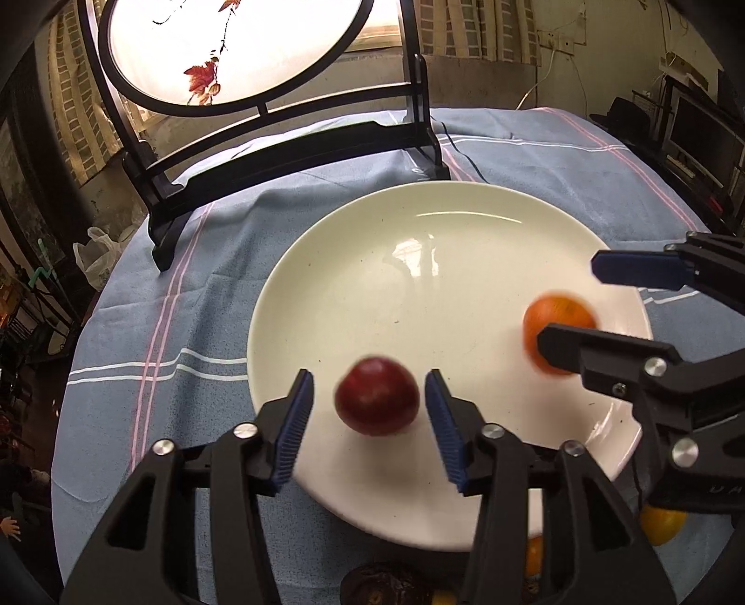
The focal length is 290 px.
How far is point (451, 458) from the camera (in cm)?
7.7
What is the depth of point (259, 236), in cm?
26.6
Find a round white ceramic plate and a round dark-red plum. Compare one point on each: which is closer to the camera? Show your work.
Round white ceramic plate: pixel (419, 224), depth ≈ 22.6 cm
Round dark-red plum: pixel (376, 396), depth ≈ 11.6 cm
Depths: 11.6 < 22.6
Closer: round dark-red plum
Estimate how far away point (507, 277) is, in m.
0.190
